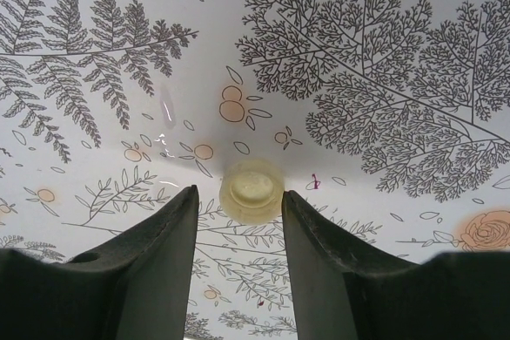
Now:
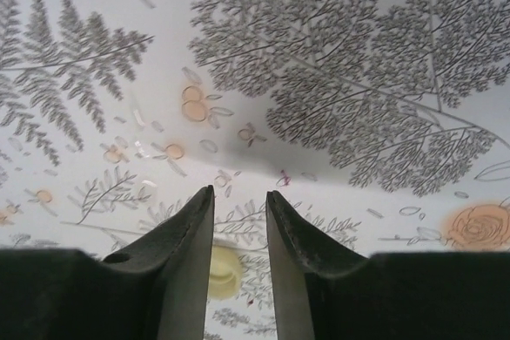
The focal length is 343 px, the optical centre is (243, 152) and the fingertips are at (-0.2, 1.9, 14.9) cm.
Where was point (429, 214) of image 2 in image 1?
[446, 218]
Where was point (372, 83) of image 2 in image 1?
[413, 93]
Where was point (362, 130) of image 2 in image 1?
[397, 138]
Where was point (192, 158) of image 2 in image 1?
[222, 159]
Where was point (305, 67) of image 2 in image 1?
[351, 74]
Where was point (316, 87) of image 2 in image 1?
[359, 94]
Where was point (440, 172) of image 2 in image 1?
[463, 179]
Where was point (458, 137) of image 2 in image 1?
[483, 148]
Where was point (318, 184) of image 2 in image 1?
[347, 188]
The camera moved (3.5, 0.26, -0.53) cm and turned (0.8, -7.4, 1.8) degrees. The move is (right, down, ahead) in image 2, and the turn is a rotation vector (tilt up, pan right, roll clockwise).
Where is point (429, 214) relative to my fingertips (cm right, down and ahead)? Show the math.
In image 1: (446, 218)
Lens distortion: small
Corrected for the turn = (446, 218) rotated by (-0.8, 7.4, -1.8) degrees = (514, 222)
Parallax in x = 514 - 429 = 85 px
Pixels from centre = 514 - 243 = 271 px
Depth = (focal length * move right - pixels from centre * move ahead) / parallax = (343 * 3.5 - 271 * (-0.53)) / 85 = (1200.5 - (-143.63)) / 85 = 1344.13 / 85 = 15.8 cm
Right of the camera = (x - centre x) * depth / focal length = (429 - 243) * 15.8 / 343 = 8.6 cm
Down from the camera = (y - centre y) * depth / focal length = (214 - 152) * 15.8 / 343 = 2.9 cm
Offset = (right, down, depth) - fingertips = (8.6, 2.9, 15.8) - (-0.2, 1.9, 14.9) = (8.8, 1.0, 0.9) cm
If I closed now, would that point be between the fingertips? no
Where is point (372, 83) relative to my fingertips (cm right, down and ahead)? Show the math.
In image 1: (413, 93)
Lens distortion: small
Corrected for the turn = (413, 93) rotated by (-0.8, 7.4, -1.8) degrees = (470, 87)
Parallax in x = 470 - 372 = 98 px
Pixels from centre = 470 - 243 = 227 px
Depth = (focal length * move right - pixels from centre * move ahead) / parallax = (343 * 3.5 - 227 * (-0.53)) / 98 = (1200.5 - (-120.31)) / 98 = 1320.81 / 98 = 13.5 cm
Right of the camera = (x - centre x) * depth / focal length = (372 - 243) * 13.5 / 343 = 5.1 cm
Down from the camera = (y - centre y) * depth / focal length = (83 - 152) * 13.5 / 343 = -2.7 cm
Offset = (right, down, depth) - fingertips = (5.1, -2.7, 13.5) - (-0.2, 1.9, 14.9) = (5.3, -4.6, -1.4) cm
If I closed now, would that point be between the fingertips? no
